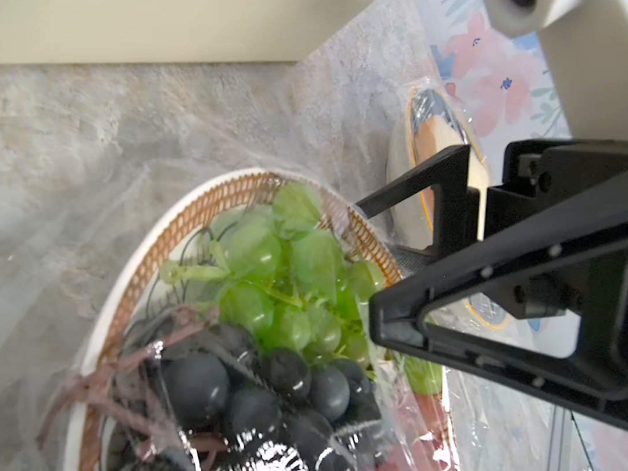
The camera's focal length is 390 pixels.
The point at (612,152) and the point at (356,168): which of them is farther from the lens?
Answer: point at (356,168)
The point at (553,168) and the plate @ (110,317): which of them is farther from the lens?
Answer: point at (553,168)
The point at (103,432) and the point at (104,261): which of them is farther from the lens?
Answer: point at (104,261)
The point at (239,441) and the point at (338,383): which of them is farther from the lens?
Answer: point at (338,383)
